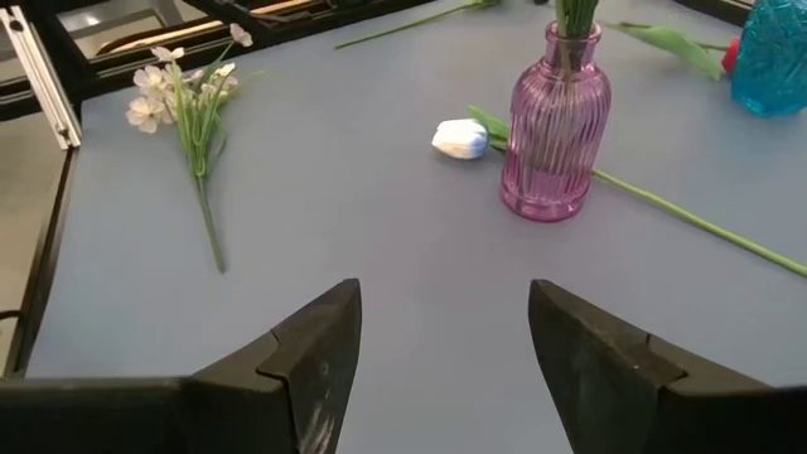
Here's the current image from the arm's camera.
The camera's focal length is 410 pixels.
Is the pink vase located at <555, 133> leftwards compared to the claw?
Nope
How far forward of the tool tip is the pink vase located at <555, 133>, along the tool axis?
15.5 cm
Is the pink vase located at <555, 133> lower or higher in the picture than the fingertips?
Higher
